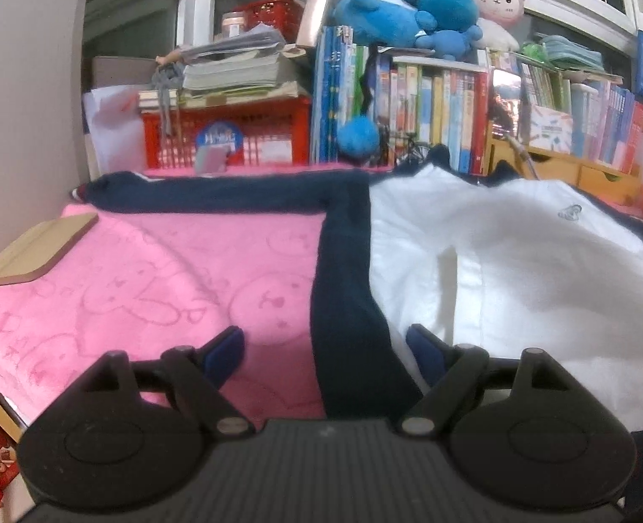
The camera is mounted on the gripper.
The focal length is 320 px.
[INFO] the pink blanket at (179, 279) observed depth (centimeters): 20.6
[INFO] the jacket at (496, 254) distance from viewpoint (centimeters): 22.1
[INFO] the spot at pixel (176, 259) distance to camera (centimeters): 23.2
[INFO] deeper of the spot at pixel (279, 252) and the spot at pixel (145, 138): spot at pixel (145, 138)
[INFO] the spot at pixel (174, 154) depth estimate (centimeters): 58.0
